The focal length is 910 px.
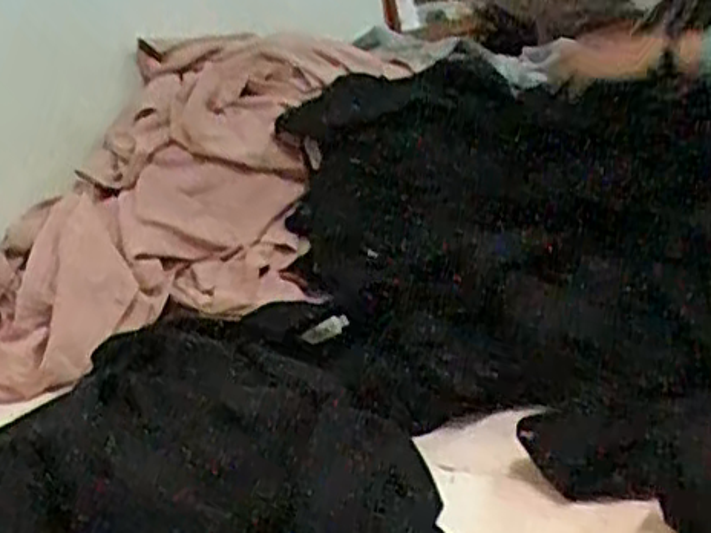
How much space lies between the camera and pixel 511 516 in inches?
28.19

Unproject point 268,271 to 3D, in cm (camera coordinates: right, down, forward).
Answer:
(-12.5, 0.8, 131.2)

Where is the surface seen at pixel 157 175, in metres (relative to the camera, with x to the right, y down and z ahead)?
(-0.290, -0.133, 1.327)

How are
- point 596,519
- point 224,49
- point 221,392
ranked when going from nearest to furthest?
point 596,519
point 221,392
point 224,49

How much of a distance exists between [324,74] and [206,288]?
417 mm

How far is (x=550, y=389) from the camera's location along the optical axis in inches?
56.33

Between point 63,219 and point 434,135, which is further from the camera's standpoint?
point 434,135

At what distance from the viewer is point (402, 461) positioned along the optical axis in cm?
76.6

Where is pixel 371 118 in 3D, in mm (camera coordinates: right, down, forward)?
(28, -262, 1617)

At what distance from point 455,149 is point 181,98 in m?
0.504

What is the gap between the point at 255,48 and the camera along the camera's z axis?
4.774 feet

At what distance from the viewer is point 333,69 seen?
1.461 metres

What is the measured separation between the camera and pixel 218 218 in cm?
134.4

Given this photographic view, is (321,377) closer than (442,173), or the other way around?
(321,377)

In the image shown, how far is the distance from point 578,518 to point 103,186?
0.917 meters

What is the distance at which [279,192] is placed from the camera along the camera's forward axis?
1.350 metres

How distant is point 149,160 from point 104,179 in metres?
0.078

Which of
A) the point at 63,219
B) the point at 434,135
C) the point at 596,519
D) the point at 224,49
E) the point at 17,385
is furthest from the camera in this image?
the point at 434,135

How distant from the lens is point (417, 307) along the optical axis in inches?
73.27

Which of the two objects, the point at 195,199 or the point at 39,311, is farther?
the point at 195,199

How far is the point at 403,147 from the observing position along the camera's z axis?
1.644 meters

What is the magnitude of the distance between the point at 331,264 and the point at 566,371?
1.448 ft

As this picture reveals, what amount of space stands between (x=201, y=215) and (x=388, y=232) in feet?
1.640
